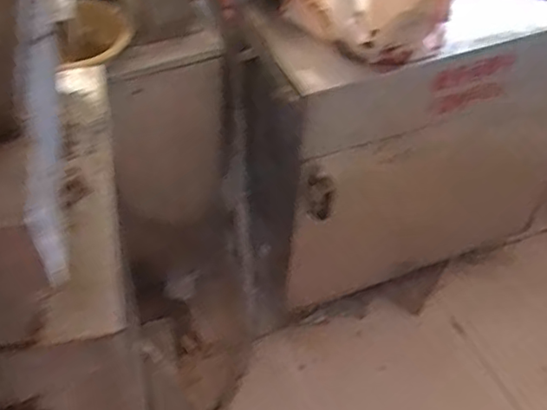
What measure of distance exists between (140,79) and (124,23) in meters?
0.095

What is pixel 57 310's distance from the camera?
0.596 metres

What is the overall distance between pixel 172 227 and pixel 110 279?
0.932m

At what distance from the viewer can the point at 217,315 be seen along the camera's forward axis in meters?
1.555

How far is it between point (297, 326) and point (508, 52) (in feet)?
2.622

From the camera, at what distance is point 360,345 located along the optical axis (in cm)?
152.4

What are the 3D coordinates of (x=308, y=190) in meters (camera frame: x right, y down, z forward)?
(0.060, -0.028, 1.096)

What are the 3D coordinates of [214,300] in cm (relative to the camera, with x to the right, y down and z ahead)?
(-15.4, 24.2, 157.4)

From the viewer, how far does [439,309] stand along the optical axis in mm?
1622

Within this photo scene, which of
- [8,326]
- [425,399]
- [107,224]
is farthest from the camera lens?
[425,399]

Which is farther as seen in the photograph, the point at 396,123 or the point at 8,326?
the point at 396,123

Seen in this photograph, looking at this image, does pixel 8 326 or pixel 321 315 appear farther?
pixel 321 315

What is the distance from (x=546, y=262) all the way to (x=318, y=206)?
930mm

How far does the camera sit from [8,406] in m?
0.675

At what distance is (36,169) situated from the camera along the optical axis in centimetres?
46.3

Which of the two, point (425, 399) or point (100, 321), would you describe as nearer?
point (100, 321)

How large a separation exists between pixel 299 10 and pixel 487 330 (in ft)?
3.279

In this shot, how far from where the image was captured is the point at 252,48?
3.366 feet

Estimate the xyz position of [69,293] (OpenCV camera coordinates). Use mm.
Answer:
(-208, 90, 609)

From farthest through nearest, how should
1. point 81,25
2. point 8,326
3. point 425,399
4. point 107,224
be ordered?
point 425,399 → point 81,25 → point 107,224 → point 8,326

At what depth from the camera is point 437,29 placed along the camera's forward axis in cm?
102.5

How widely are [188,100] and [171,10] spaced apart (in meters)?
0.185

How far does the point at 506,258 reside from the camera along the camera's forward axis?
5.706 feet
